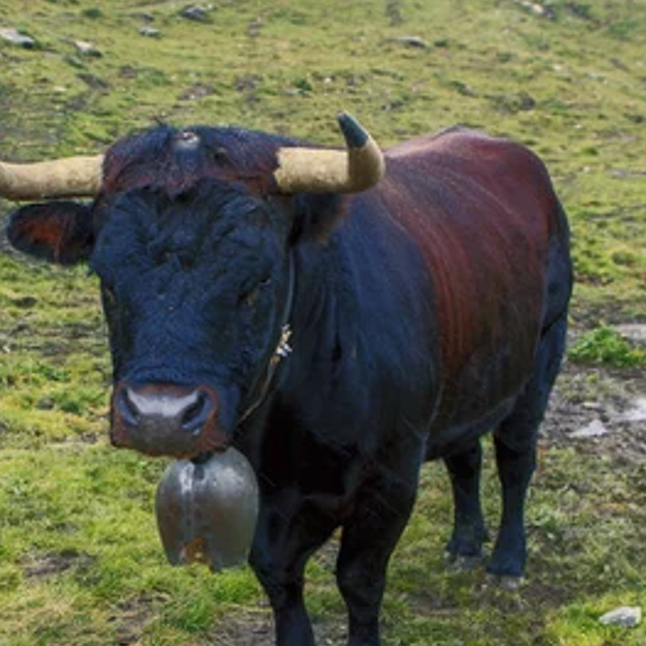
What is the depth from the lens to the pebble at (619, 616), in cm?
499.6
